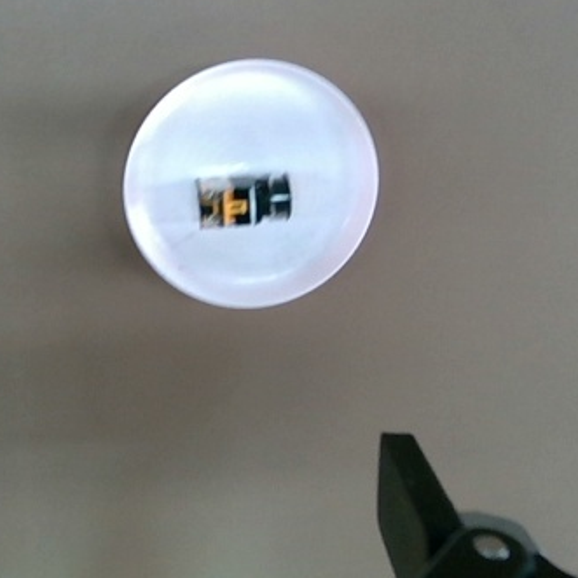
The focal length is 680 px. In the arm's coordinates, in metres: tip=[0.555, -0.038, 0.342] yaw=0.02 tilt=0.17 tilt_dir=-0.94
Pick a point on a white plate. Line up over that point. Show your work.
White plate: pixel (255, 117)
Where the gripper would land: (164, 167)
Offset right in the image ~ 0.067 m
Offset up in the image ~ 0.035 m
Image right, in the arm's axes = (cos(yaw), sin(yaw)) = (cos(0.02), sin(0.02)) = (1.000, 0.020)
Image up, in the arm's axes = (-sin(yaw), cos(yaw)) = (-0.020, 1.000)
Move = offset right * image right + offset up * image up = 0.067 * (1.000, 0.020) + 0.035 * (-0.020, 1.000) = (0.066, 0.036) m
Goal = tip + move = (0.555, -0.038) + (0.066, 0.036) = (0.621, -0.002) m
Length of the move = sqrt(0.066**2 + 0.036**2) = 0.075 m
Lined up before moving (within 0.02 m)? 0.075 >= 0.02, so no
